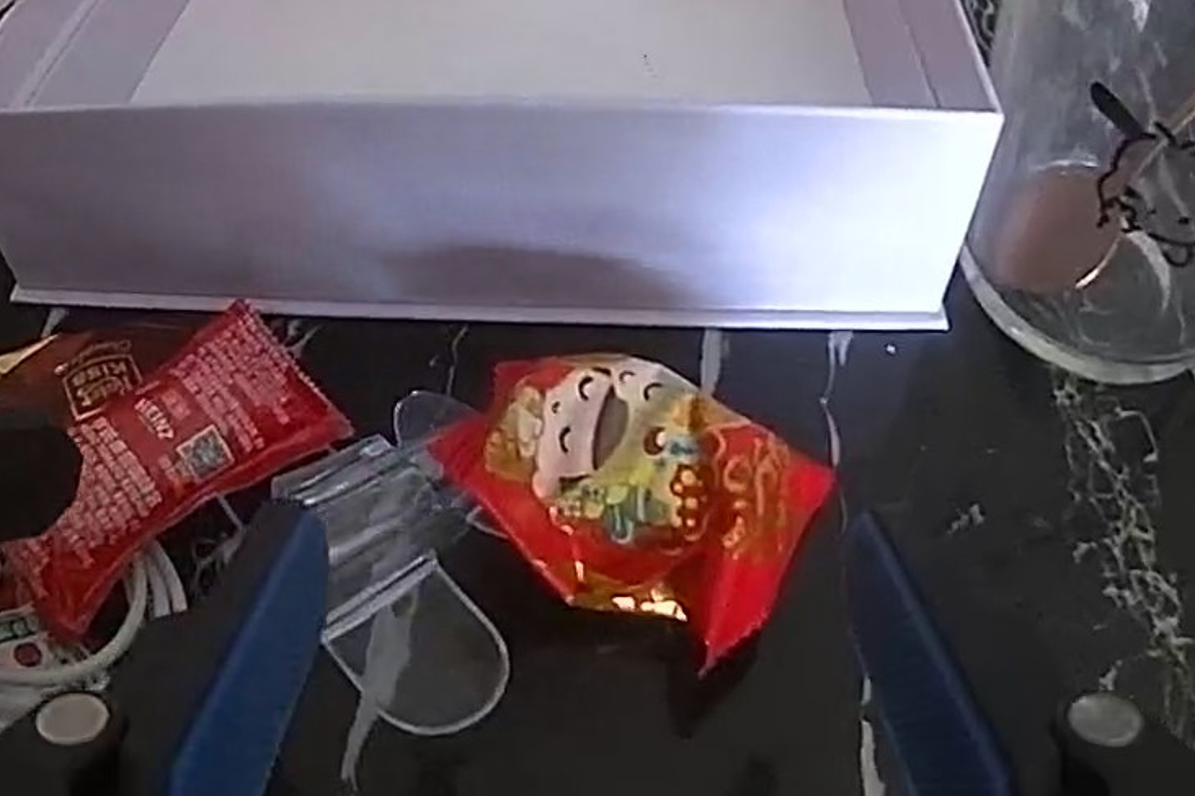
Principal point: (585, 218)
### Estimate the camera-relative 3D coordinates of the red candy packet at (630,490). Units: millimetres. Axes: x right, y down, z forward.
8, 38, 160

